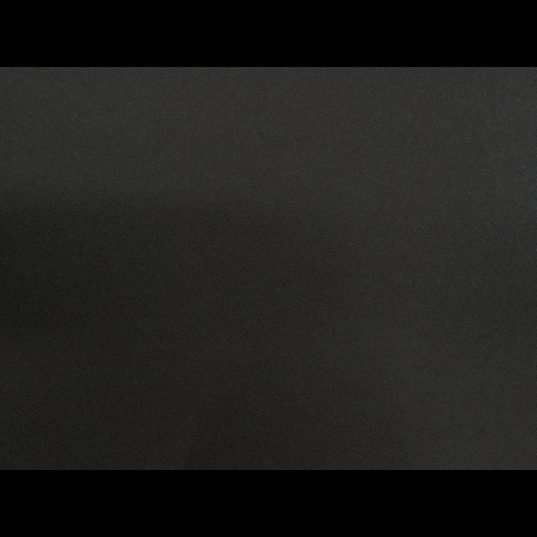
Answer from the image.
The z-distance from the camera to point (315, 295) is 7.1 inches.
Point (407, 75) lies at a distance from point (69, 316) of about 3.7 inches.
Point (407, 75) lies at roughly 6.9 inches from the camera.
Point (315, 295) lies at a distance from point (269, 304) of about 0.4 inches.
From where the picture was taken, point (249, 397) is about 7.2 inches away.
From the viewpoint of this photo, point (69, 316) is 7.4 inches away.
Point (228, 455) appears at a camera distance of 7.3 inches.
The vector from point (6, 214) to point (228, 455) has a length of 2.9 inches.
